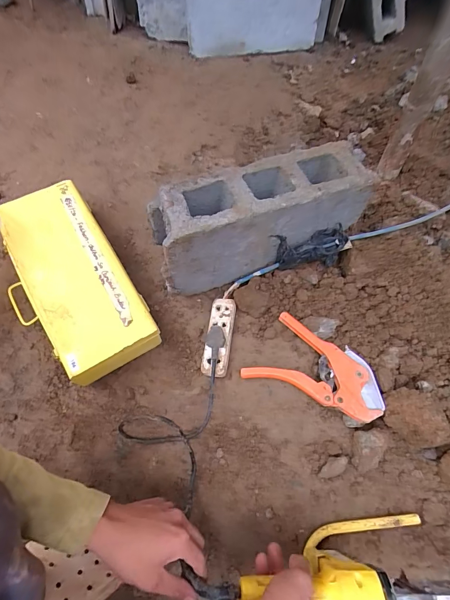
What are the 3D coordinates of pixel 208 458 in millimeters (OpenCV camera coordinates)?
(-27, 253, 528)

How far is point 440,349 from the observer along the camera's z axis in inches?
21.73

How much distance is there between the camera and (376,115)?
929 millimetres

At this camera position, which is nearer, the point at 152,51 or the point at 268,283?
the point at 268,283

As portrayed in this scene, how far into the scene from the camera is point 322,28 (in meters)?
1.161

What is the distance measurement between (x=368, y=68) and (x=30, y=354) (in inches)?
50.93

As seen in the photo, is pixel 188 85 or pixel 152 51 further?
pixel 152 51

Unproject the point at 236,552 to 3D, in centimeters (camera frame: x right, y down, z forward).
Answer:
(1.6, 35.9, 47.2)

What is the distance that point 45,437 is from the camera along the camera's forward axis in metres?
0.554

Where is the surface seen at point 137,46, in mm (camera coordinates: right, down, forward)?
(-284, -823, 1076)

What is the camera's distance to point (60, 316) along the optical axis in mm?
547

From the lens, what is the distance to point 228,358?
591 millimetres

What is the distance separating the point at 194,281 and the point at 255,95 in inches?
27.47

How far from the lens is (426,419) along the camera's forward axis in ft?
1.591

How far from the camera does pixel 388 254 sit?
0.613 meters

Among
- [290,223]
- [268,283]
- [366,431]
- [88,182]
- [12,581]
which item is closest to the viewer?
[12,581]

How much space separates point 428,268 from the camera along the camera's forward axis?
59.6 cm

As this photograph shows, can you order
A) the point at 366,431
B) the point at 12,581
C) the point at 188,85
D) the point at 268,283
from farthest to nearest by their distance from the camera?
1. the point at 188,85
2. the point at 268,283
3. the point at 366,431
4. the point at 12,581

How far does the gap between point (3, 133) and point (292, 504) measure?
1.051m

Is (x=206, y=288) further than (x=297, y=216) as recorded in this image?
Yes

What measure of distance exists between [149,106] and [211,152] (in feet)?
0.773

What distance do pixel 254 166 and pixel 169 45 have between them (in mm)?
835

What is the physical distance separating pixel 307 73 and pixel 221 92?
0.319m
